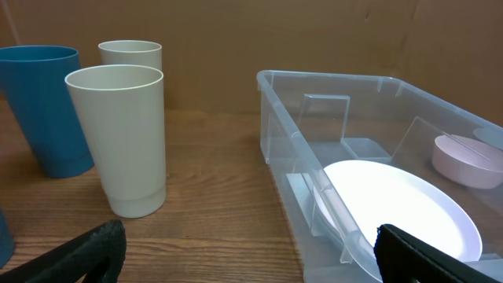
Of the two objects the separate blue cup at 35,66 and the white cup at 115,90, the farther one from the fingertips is the separate blue cup.
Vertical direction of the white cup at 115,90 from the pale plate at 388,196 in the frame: up
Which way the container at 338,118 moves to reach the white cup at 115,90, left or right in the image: left.
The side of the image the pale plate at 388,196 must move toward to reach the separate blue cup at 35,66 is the left.
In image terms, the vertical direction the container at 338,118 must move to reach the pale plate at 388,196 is down.
